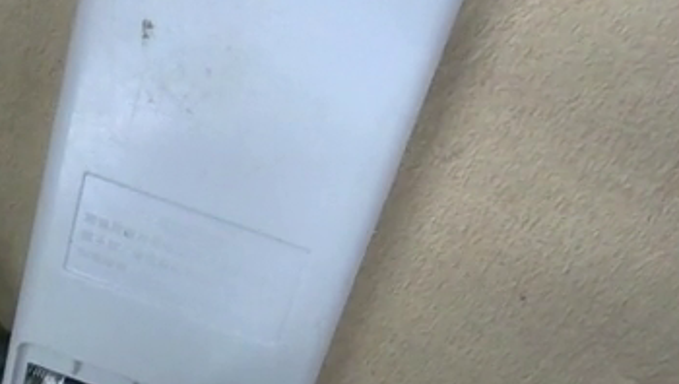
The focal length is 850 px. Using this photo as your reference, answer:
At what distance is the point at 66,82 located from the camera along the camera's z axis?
128mm

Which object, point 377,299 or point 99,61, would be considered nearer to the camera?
point 99,61

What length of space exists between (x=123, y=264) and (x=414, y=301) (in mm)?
51

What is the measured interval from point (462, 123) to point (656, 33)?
3.0 centimetres

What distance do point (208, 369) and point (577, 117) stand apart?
72 millimetres

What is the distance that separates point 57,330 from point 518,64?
0.09 m

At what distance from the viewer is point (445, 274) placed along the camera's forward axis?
0.489 feet

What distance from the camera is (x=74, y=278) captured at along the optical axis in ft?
0.45

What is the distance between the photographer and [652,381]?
5.92 inches

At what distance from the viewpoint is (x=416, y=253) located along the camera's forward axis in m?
0.15

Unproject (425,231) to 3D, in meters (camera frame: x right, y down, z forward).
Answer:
(0.014, 0.007, 0.148)

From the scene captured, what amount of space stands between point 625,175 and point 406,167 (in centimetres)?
3.4

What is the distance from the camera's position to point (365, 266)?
0.15 m

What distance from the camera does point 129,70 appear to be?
126mm

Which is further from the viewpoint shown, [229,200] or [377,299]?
[377,299]

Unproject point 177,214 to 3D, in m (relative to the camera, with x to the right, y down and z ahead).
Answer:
(-0.026, 0.004, 0.132)

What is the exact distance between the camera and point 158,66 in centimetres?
12.6

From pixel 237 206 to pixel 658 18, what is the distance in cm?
6.8

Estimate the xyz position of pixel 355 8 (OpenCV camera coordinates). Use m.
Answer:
(0.002, -0.025, 0.121)

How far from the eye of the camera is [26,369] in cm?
14.5
